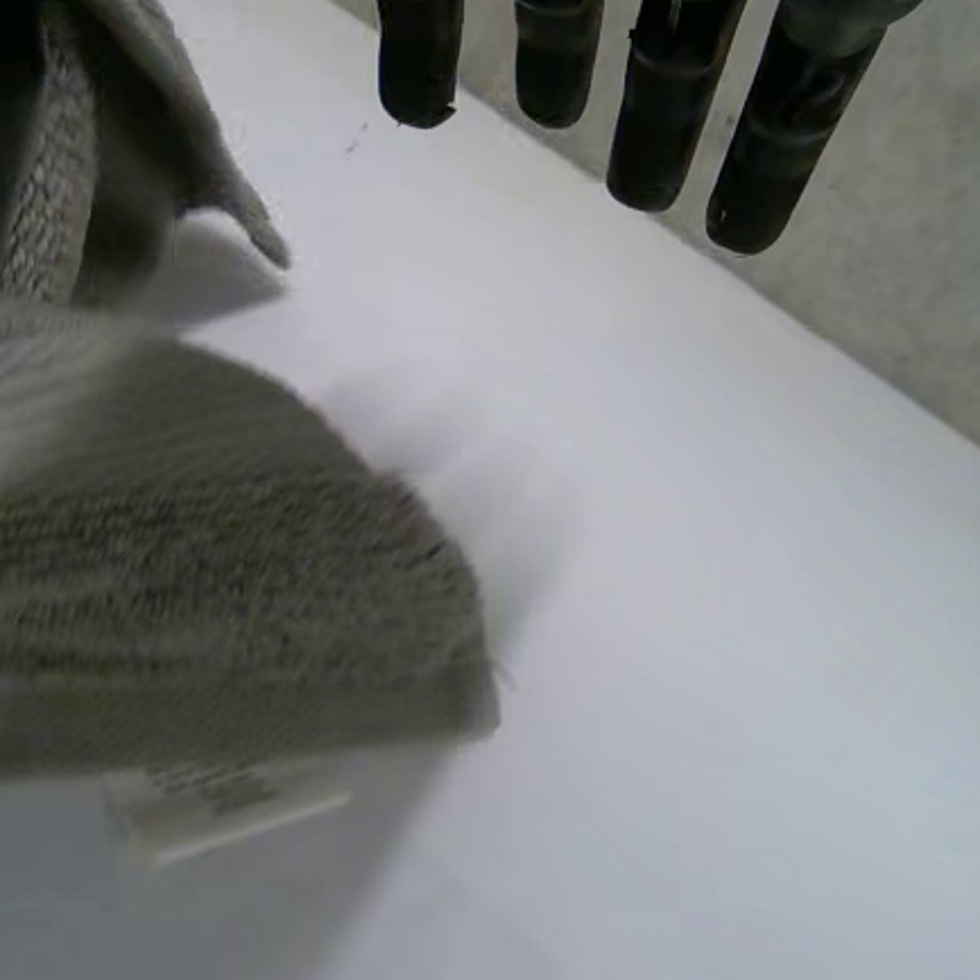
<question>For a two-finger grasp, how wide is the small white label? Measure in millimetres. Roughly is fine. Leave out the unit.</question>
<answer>15</answer>
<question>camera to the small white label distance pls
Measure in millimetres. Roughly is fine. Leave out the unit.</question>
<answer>170</answer>
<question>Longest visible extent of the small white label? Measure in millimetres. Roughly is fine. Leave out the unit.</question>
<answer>48</answer>
